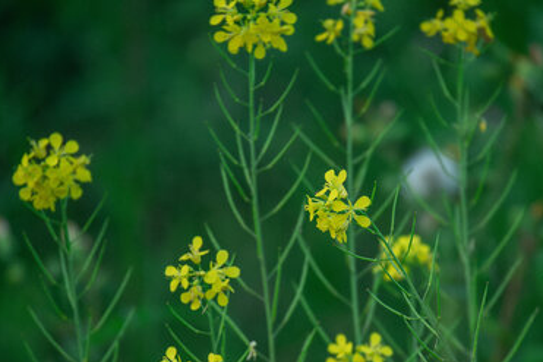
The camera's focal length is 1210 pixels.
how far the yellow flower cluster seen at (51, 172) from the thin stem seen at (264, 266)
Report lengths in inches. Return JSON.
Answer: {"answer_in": 4.9}
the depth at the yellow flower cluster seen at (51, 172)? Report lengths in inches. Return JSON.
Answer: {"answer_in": 25.5}
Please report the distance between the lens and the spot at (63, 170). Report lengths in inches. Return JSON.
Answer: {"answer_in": 25.6}
